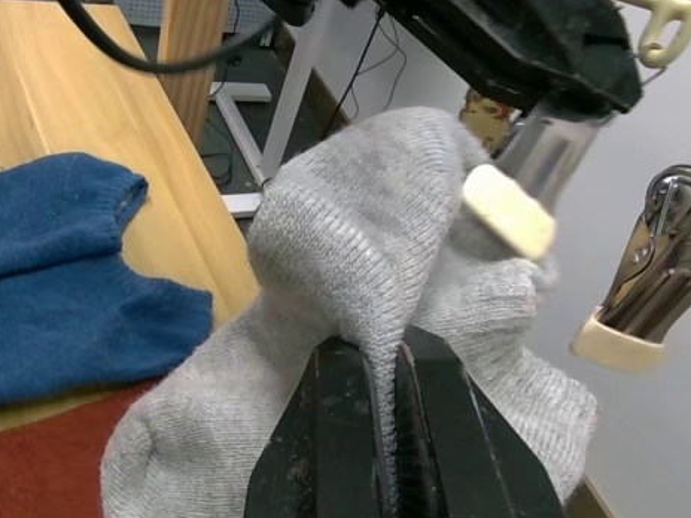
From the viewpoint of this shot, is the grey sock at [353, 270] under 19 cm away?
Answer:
yep
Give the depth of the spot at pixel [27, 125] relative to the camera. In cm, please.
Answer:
39.0 cm
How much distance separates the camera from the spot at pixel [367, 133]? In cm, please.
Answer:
11.4 cm
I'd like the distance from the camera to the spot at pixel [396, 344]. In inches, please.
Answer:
3.4 in
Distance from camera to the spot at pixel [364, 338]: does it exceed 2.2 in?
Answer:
yep
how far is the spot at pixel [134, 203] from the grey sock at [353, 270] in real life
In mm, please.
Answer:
309 mm
